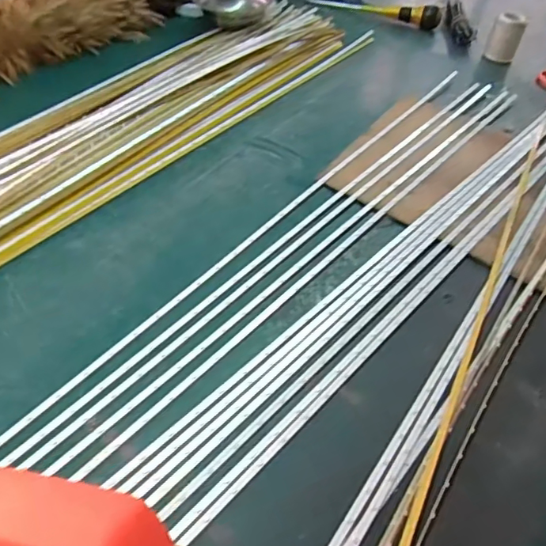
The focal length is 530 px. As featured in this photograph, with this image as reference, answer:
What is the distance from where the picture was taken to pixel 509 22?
0.832 meters

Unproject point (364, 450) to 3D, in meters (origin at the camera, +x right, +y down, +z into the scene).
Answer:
(0.068, 0.131, 0.397)

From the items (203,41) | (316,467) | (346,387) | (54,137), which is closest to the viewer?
(316,467)

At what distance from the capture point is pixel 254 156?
0.632 metres

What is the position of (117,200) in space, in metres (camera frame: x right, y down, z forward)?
(-0.164, -0.076, 0.558)

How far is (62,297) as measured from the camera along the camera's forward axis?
46.5cm

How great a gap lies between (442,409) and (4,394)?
33.6 centimetres

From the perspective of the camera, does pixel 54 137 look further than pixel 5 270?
Yes

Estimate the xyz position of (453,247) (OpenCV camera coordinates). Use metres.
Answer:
(0.183, -0.026, 0.541)

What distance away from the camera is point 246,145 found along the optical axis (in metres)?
0.650

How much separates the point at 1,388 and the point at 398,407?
30.6cm

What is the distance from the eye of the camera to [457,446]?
1.312 feet

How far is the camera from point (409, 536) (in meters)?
0.351

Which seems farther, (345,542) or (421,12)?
(421,12)

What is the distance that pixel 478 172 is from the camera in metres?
0.634

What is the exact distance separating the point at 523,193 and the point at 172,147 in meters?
0.403

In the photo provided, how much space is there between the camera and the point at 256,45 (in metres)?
0.775

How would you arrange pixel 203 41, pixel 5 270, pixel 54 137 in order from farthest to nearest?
pixel 203 41
pixel 54 137
pixel 5 270

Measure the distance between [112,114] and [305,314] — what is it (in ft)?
1.164

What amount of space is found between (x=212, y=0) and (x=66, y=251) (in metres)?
0.588

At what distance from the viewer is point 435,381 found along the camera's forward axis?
438 millimetres

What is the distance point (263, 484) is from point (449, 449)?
141 mm
